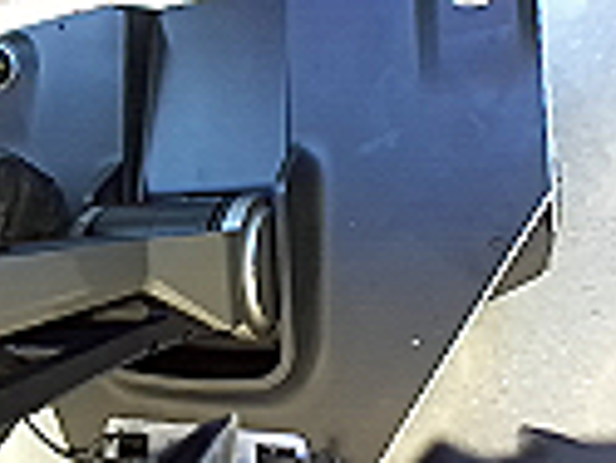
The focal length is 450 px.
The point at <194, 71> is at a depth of 50.1 cm.
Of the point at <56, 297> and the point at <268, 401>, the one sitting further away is the point at <268, 401>.
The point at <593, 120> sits 60.7 cm from the camera.
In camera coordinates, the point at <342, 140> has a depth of 41.9 cm.
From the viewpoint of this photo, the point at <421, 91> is 40.5 cm away.
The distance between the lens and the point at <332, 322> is 40.3 cm.
